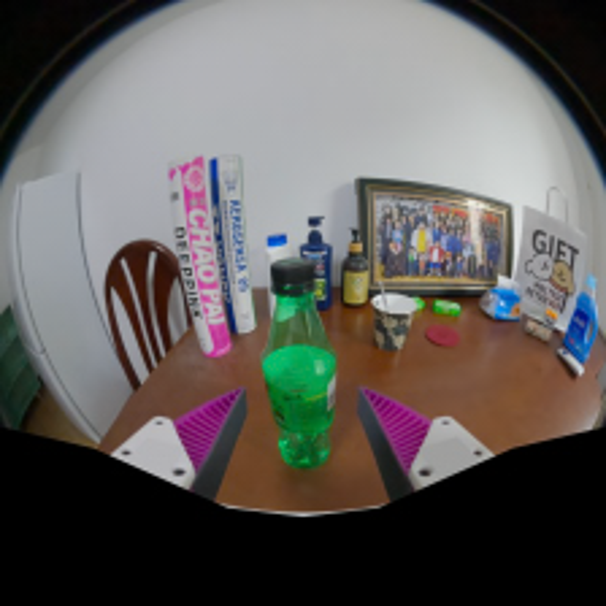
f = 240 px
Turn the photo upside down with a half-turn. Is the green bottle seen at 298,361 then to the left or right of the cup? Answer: Right.
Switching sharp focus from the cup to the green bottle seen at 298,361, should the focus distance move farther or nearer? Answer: Nearer.
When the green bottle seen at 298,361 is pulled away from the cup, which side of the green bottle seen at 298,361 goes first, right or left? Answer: Left.
